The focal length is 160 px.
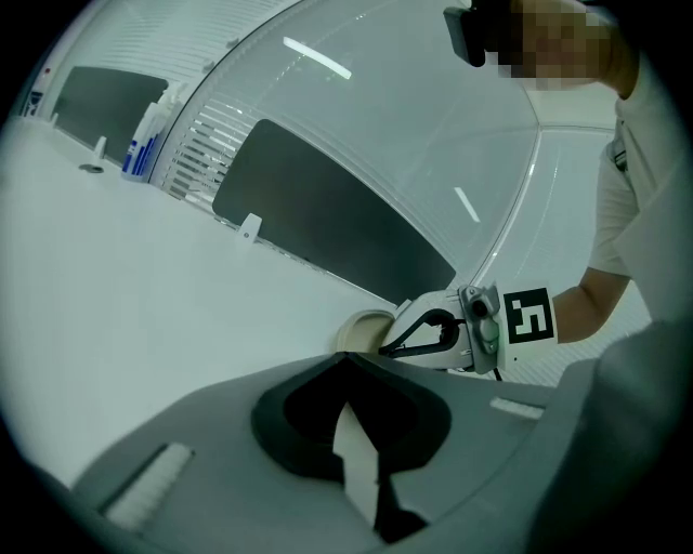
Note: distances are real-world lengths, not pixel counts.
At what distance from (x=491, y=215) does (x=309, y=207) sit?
0.803m

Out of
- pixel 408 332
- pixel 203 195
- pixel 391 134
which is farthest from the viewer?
pixel 391 134

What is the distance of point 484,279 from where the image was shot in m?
0.671

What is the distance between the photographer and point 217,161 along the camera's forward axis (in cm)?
25.9

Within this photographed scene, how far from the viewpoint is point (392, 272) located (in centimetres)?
49.4

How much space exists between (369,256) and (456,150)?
1.662 ft

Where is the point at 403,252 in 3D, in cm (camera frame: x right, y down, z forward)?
(17.2, -6.5, 47.4)

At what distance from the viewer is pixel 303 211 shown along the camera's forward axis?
35.5 centimetres

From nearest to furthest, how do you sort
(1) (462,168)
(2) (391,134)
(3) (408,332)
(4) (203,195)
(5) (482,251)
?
1. (3) (408,332)
2. (4) (203,195)
3. (2) (391,134)
4. (1) (462,168)
5. (5) (482,251)

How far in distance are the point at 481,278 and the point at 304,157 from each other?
2.948 feet

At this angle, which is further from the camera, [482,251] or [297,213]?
[482,251]

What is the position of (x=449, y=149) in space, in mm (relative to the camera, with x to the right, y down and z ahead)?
(356, -428, 425)

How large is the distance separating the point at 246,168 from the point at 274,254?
0.202m

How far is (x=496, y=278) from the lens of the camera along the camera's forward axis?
62.1 centimetres

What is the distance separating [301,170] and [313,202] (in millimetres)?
77

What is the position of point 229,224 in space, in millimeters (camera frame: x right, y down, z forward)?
(-267, -113, 318)

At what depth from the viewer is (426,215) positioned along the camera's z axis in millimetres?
499

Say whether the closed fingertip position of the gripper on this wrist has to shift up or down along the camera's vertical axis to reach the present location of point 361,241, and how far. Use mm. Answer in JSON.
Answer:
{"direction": "up", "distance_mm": 139}

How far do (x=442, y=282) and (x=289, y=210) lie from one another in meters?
0.586

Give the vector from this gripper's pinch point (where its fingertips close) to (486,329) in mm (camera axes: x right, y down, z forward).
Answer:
(147, 8, 33)

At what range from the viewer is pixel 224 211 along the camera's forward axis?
30.3 cm

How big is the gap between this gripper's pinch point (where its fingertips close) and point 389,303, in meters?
0.457

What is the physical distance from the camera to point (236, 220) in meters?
0.319

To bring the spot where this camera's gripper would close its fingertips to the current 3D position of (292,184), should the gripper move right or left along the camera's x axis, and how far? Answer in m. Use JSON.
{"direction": "left", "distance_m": 0.125}

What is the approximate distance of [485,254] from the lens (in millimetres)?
668

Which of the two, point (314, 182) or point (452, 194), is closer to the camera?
point (314, 182)

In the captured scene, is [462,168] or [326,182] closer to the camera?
[326,182]
